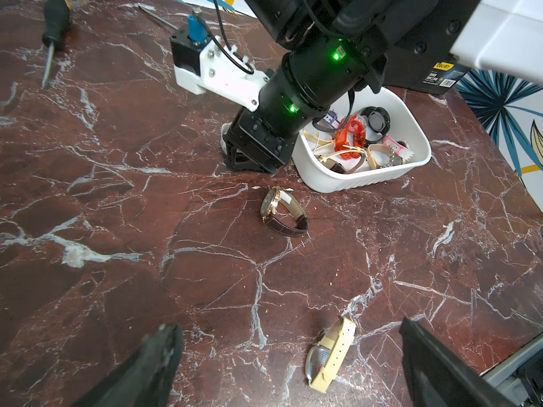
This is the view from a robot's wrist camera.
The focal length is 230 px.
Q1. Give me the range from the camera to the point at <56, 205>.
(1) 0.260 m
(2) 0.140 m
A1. 1

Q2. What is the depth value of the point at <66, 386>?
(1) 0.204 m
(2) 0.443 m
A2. 1

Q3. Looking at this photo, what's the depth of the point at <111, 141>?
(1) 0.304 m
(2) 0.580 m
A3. 1

